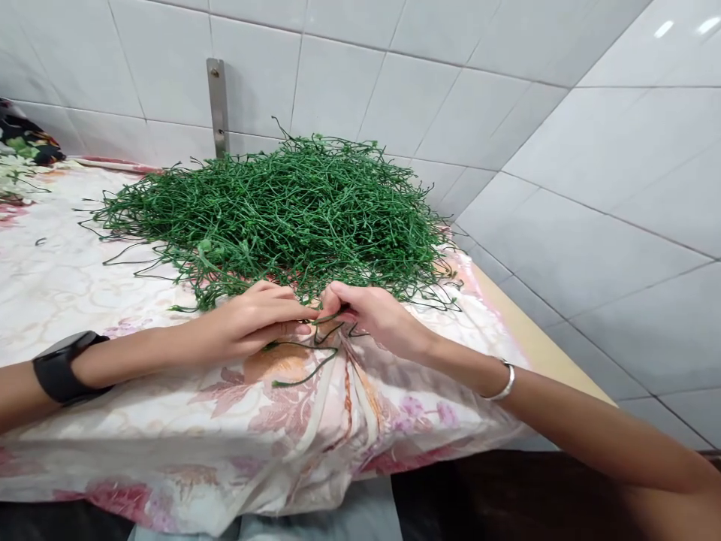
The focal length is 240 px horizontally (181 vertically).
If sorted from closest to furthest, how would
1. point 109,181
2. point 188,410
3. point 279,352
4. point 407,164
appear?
point 188,410 → point 279,352 → point 109,181 → point 407,164

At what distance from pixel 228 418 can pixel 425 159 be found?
72.2 cm

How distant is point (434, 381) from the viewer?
0.24 meters

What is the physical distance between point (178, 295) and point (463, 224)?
77.4 centimetres

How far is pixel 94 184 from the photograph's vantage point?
336 mm

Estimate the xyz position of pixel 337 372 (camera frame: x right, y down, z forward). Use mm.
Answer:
(-23, 122, 216)

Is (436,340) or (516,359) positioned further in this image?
(516,359)

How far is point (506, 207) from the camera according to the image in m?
0.66

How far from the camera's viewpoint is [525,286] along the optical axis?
613 millimetres

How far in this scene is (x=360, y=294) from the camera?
17.9 centimetres

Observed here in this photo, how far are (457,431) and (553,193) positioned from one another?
605mm

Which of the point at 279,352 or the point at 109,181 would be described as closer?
the point at 279,352

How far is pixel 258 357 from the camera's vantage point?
203mm

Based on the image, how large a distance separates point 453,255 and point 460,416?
0.991 feet

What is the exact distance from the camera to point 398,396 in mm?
218

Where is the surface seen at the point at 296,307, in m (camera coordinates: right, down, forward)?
(-0.051, 0.039, 0.182)

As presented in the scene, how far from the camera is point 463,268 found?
0.43 meters

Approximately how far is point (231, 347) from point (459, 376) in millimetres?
177

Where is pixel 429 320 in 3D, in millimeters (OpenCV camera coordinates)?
(77, 78, 309)

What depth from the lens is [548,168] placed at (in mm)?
584

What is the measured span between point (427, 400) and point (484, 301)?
0.20 metres

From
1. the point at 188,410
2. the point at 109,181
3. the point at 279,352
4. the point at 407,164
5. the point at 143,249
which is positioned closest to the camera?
the point at 188,410

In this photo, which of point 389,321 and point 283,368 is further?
point 283,368
